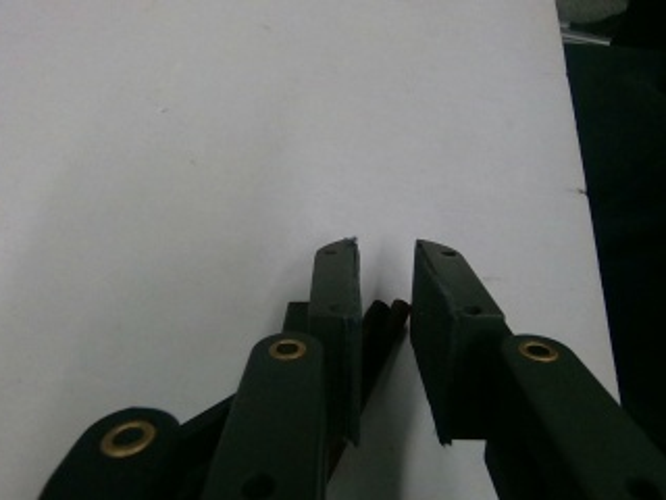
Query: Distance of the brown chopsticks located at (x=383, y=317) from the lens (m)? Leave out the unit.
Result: 0.10
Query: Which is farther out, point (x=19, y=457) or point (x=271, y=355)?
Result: point (x=19, y=457)
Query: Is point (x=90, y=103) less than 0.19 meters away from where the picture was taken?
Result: yes
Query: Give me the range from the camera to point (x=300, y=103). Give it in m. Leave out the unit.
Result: 0.14
